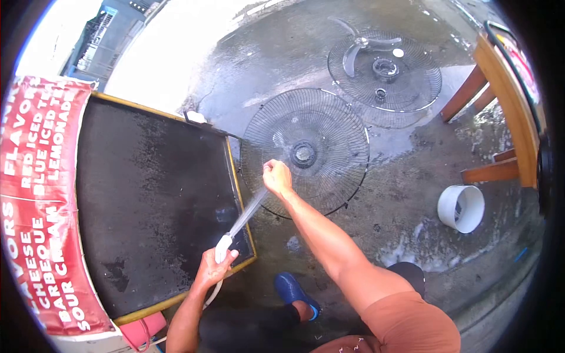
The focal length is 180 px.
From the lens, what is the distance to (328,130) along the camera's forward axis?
2.211 feet

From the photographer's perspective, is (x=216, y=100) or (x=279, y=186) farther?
(x=216, y=100)

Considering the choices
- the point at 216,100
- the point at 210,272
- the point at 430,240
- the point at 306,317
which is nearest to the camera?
the point at 210,272

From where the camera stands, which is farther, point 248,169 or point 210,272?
point 248,169

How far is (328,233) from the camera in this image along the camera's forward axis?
1.122 ft

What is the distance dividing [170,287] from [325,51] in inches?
44.31

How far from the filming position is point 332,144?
2.180ft

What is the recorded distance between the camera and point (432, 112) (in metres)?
0.515

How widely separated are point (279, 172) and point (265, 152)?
28.8 cm

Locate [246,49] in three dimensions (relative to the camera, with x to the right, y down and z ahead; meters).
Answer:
(-0.196, -0.854, 1.017)

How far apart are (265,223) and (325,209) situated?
27.3 centimetres

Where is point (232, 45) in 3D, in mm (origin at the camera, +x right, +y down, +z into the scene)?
(-324, -995, 1114)

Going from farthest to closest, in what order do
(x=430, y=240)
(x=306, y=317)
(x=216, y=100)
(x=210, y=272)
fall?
(x=216, y=100), (x=306, y=317), (x=430, y=240), (x=210, y=272)

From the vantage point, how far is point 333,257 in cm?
31.7

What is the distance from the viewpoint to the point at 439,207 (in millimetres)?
424

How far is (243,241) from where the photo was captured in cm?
69.3

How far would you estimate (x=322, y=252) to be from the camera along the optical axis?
340 millimetres

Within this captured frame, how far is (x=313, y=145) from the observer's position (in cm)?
70.2

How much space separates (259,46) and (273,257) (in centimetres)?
121.2

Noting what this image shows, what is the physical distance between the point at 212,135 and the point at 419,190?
0.841 m

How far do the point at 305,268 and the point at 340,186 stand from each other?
35.7 cm

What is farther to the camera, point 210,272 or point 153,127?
point 153,127

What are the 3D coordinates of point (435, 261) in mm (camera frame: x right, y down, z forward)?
(632, 342, 432)
